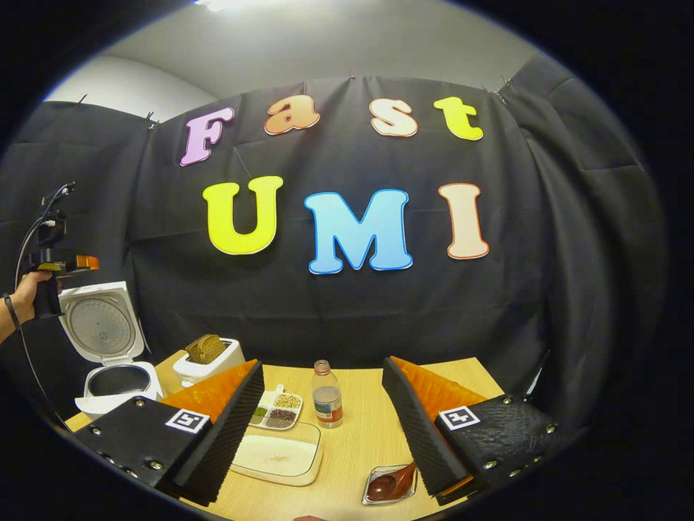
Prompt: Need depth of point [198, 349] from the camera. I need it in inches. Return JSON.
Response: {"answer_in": 17}

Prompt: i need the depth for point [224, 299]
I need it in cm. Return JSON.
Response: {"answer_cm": 76}

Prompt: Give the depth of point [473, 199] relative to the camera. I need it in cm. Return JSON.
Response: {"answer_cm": 72}

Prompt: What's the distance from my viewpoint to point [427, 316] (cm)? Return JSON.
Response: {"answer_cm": 73}

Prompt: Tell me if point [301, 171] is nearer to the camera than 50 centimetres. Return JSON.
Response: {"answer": false}

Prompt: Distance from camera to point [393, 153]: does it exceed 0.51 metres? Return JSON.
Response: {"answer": true}

